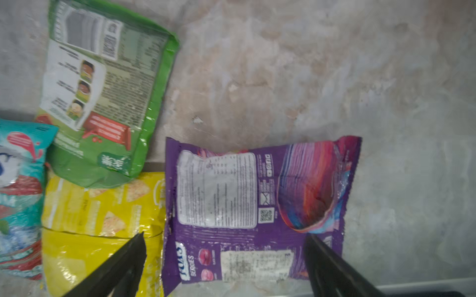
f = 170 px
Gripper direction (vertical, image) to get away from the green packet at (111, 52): down.
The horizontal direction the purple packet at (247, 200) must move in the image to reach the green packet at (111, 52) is left.
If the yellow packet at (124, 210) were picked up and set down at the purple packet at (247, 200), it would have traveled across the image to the right.
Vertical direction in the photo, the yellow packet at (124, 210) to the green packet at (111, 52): up.
